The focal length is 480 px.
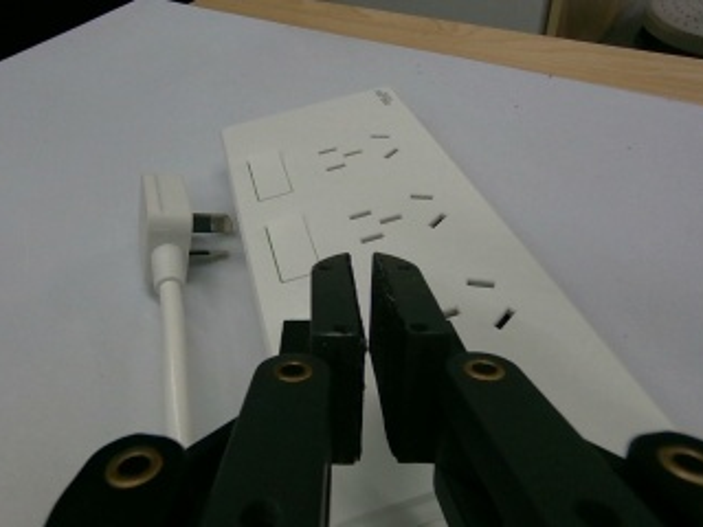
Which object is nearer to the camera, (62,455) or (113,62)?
(62,455)

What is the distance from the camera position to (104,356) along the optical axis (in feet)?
0.550

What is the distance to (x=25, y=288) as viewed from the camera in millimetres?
196

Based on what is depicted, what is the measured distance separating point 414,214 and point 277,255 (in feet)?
0.162

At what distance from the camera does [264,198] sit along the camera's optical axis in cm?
18.2

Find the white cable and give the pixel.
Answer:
[174, 354]

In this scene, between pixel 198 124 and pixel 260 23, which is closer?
pixel 198 124

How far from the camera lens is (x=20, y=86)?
0.349m

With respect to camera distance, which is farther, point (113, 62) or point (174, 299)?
point (113, 62)

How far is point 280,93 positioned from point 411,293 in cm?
24.2

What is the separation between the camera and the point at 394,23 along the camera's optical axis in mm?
401

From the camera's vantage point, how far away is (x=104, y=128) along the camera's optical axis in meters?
0.287

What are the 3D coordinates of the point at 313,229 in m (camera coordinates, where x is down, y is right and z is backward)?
(-0.012, -0.014, -0.167)

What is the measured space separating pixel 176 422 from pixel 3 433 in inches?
3.10

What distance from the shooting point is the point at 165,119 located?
0.943ft

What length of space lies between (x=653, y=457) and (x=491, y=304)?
0.271 feet

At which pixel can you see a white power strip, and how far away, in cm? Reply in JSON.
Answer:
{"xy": [427, 198], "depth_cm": 17.3}

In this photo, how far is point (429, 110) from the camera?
0.859 feet

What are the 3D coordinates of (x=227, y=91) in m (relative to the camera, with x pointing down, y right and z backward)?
(-0.112, -0.081, -0.305)
